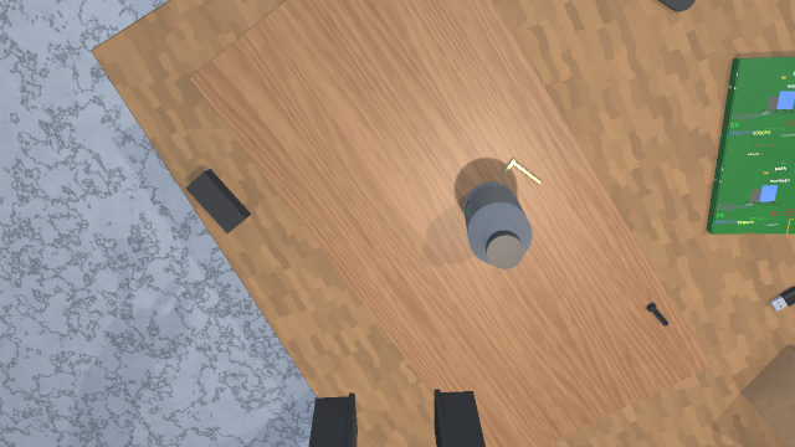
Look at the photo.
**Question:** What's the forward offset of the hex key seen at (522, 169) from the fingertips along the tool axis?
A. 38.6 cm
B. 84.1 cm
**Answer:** A

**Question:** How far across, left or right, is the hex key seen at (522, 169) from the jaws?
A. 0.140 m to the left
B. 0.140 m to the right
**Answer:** B

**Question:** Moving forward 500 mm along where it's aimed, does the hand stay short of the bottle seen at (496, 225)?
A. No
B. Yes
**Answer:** A

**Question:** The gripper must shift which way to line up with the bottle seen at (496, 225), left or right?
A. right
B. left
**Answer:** A

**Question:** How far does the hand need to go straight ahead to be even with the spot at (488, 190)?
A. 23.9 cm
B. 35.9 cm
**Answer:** B

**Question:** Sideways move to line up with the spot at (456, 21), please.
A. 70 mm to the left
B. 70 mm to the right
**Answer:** B

